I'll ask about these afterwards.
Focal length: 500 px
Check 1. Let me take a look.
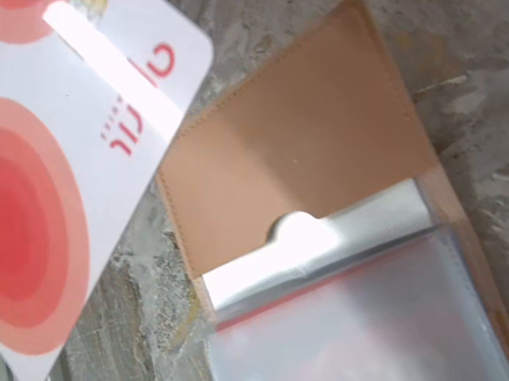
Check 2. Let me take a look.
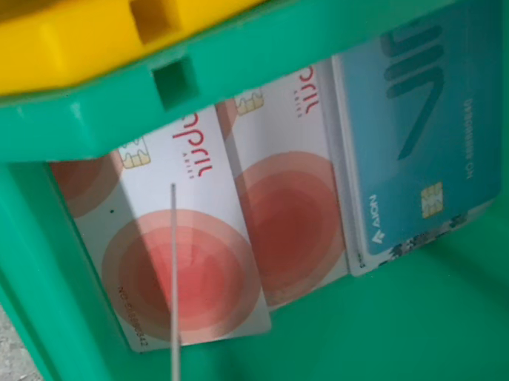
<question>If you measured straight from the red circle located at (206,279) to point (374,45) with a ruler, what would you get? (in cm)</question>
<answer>8.5 centimeters.</answer>
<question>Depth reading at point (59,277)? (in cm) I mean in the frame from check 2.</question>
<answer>11.8 centimeters.</answer>
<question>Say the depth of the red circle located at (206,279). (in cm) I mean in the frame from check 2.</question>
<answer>16.6 centimeters.</answer>
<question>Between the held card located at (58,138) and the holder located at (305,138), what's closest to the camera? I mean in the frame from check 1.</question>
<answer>The held card.</answer>
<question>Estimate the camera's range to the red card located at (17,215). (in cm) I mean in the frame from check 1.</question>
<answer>9.8 centimeters.</answer>
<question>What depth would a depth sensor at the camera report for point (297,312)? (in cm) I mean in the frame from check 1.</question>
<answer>17.3 centimeters.</answer>
